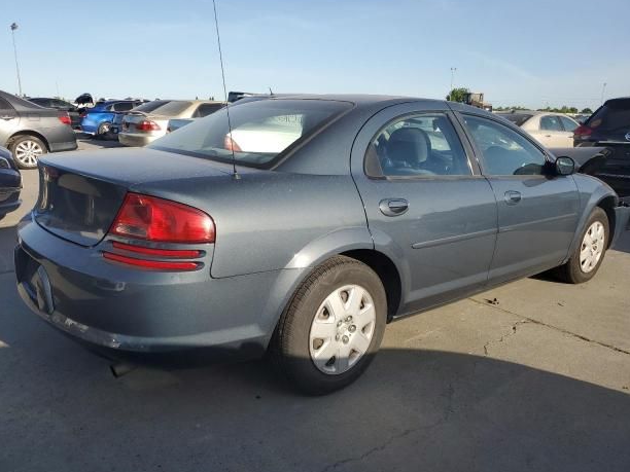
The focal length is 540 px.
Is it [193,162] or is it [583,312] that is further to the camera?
[583,312]

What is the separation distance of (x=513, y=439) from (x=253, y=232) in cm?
152

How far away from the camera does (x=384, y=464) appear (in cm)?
227

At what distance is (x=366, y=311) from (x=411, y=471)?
2.76ft

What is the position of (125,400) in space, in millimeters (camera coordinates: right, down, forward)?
(-928, 805, 2623)

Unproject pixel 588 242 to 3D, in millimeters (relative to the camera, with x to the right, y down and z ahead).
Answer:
(2318, 52, 4573)

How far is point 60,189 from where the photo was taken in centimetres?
261

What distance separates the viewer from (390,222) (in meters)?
2.81

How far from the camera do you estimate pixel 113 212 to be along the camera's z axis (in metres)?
2.27

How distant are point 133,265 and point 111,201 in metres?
0.32

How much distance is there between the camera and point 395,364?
3.12m

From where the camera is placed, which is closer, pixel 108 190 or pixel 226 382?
pixel 108 190

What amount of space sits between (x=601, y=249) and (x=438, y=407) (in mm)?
2939

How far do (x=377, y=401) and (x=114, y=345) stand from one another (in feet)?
4.32

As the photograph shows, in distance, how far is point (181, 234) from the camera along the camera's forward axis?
2172mm

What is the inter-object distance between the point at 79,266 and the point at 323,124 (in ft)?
4.55

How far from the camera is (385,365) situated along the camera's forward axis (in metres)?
3.10

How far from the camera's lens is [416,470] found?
2.24 m

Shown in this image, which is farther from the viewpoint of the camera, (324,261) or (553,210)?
(553,210)

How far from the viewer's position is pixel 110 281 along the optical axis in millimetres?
2163

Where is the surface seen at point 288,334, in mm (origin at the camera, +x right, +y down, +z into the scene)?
(-122, 460, 2504)

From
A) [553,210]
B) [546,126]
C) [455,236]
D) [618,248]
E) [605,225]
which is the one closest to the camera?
[455,236]

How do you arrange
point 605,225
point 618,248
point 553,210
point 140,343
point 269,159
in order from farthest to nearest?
1. point 618,248
2. point 605,225
3. point 553,210
4. point 269,159
5. point 140,343
